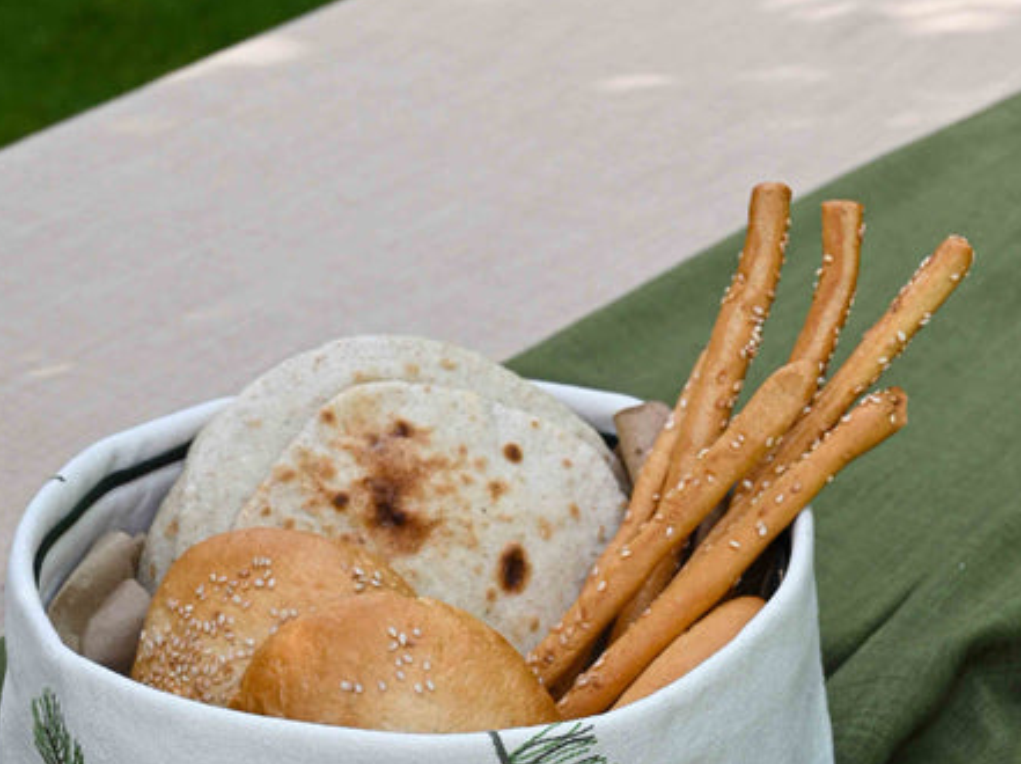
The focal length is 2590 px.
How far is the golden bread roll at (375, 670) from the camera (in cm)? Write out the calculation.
Edges: (245, 668), (553, 711)
True size ≈ 8.1 cm
Size in the image = √((553 − 245)² + (711 − 668)²) = 311 px
Distance from the camera = focal length × true size / size in the image = 2590 × 8.1 / 311 = 67.5 cm
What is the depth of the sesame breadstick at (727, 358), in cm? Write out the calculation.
Edges: (779, 184), (672, 491)
True size ≈ 10.4 cm
Size in the image = √((779 − 672)² + (491 − 184)²) = 325 px
Distance from the camera = focal length × true size / size in the image = 2590 × 10.4 / 325 = 82.9 cm
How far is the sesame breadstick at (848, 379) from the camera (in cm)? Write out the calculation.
Edges: (961, 238), (757, 490)
True size ≈ 9.9 cm
Size in the image = √((961 − 757)² + (490 − 238)²) = 324 px
Distance from the camera = focal length × true size / size in the image = 2590 × 9.9 / 324 = 79.1 cm
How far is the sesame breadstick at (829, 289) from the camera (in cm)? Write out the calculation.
Edges: (848, 201), (806, 403)
True size ≈ 6.6 cm
Size in the image = √((848 − 806)² + (403 − 201)²) = 206 px
Distance from the camera = focal length × true size / size in the image = 2590 × 6.6 / 206 = 83.0 cm
